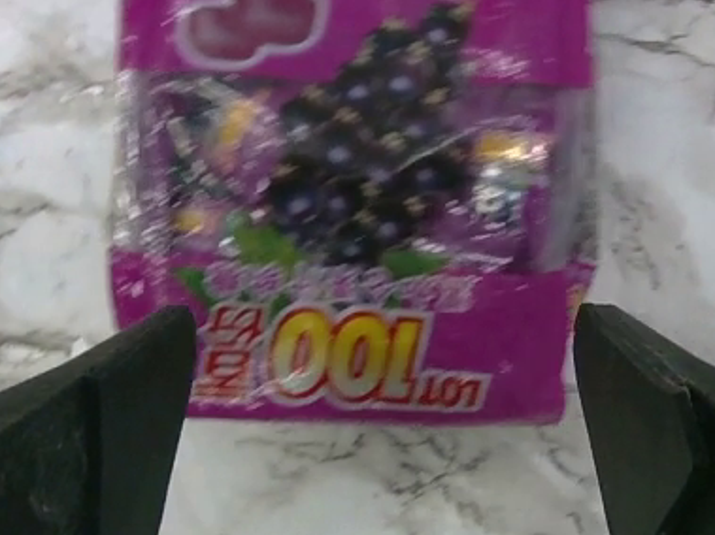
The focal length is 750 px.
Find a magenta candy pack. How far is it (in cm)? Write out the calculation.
Location: (353, 174)
Endpoints: (123, 120), (591, 141)
Apparent span = √((591 - 123)² + (141 - 120)²) = 468 px
Real span ≈ 12.7 cm
Distance = focal length · real span / apparent span = 750 · 12.7 / 468 = 20.4 cm
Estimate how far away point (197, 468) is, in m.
0.263
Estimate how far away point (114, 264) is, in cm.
20.6
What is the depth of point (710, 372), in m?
0.103
